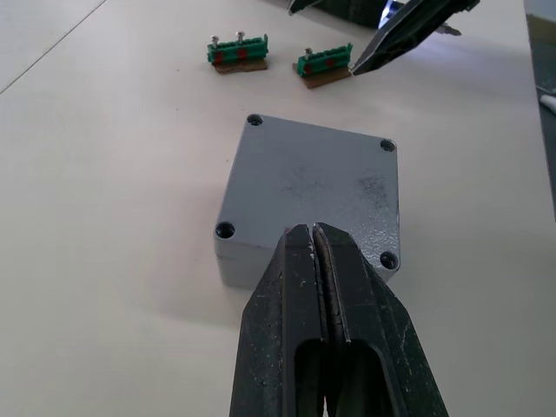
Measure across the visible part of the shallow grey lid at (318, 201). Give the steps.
True size ≈ 7.2 cm
Edges: (222, 201), (398, 201)
Size in pixels = 398 − 222 = 176 px
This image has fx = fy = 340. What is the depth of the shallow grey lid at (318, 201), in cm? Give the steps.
Distance = focal length × true size / size in pixels = 340 × 7.2 / 176 = 13.9 cm
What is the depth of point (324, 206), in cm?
13.6
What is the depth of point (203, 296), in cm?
16.2
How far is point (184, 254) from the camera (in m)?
0.17
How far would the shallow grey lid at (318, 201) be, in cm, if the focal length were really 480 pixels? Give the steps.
Distance = focal length × true size / size in pixels = 480 × 7.2 / 176 = 19.6 cm
